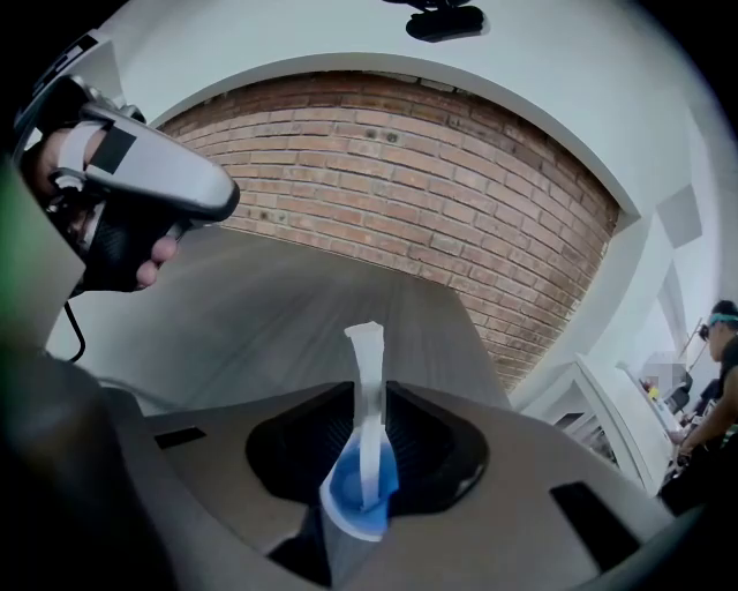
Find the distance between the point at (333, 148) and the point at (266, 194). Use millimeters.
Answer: 317
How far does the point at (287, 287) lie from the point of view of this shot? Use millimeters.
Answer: 363
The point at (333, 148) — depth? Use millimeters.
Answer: 477
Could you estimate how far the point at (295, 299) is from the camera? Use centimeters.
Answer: 33.6
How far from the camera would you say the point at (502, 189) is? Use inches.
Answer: 17.3
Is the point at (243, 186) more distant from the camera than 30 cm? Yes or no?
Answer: Yes.
